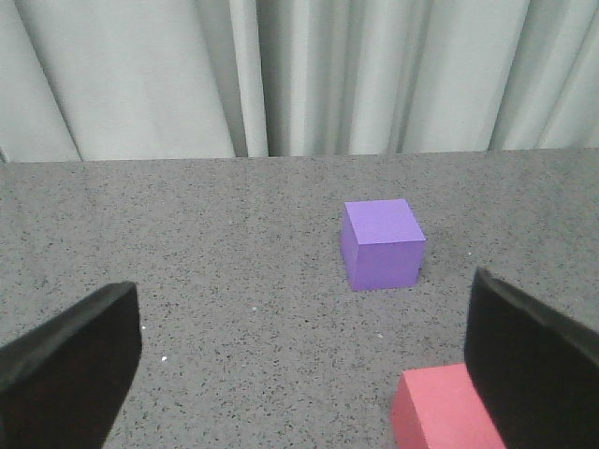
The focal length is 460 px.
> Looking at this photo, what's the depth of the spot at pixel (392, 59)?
55.9 centimeters
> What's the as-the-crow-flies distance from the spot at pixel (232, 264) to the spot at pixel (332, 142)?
27.2 centimeters
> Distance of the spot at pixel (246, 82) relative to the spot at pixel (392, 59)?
17.9 centimeters
